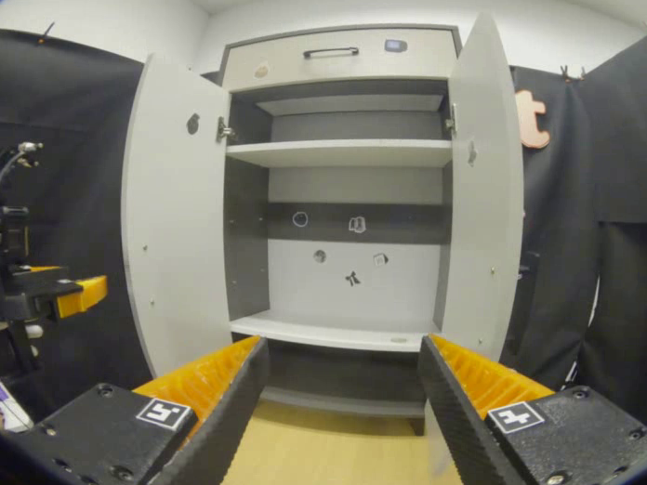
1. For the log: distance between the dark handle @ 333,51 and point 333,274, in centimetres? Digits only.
71
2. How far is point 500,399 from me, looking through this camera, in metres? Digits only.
0.08
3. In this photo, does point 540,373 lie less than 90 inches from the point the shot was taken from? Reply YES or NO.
YES.
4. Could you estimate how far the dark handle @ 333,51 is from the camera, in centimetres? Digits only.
52
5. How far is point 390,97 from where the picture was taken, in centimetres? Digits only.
61
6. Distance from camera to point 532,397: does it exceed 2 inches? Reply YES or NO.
YES.
